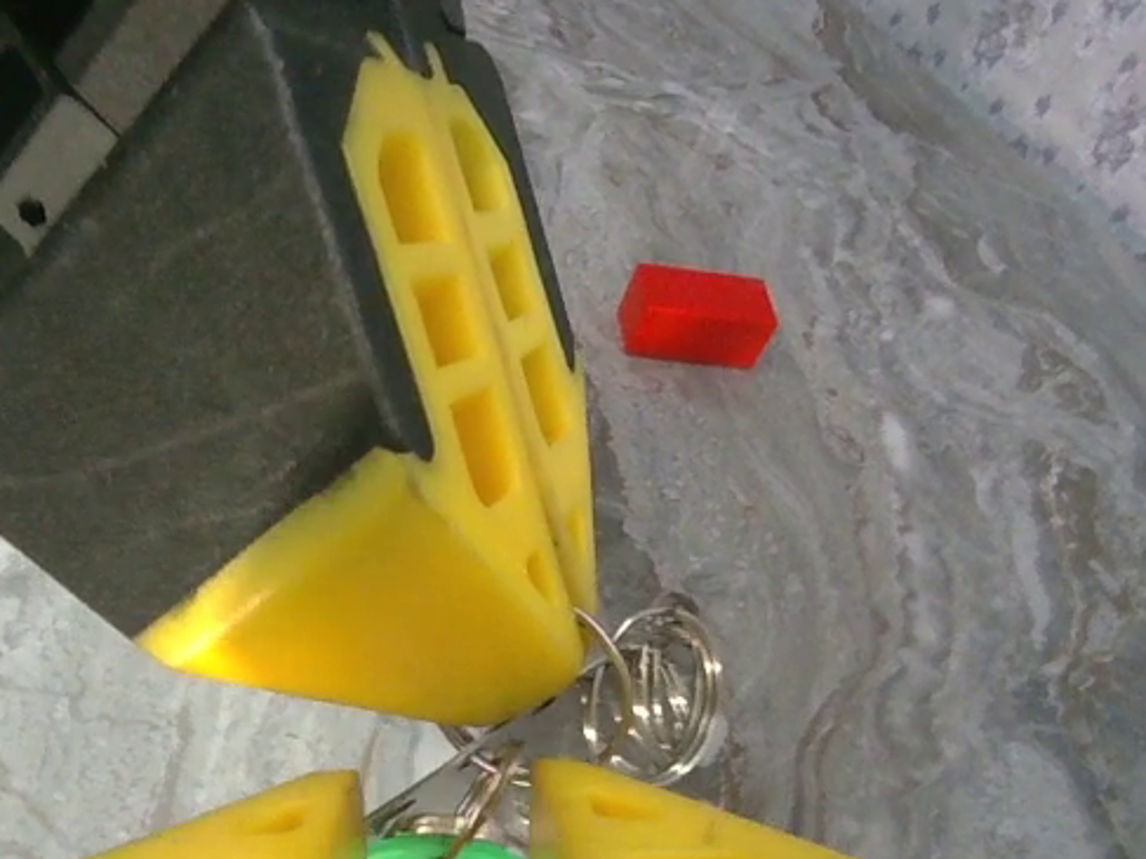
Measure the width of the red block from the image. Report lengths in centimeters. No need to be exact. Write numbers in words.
Four centimetres
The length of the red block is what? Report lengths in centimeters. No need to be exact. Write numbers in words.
Seven centimetres
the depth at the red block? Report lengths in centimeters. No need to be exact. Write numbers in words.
Thirty-nine centimetres
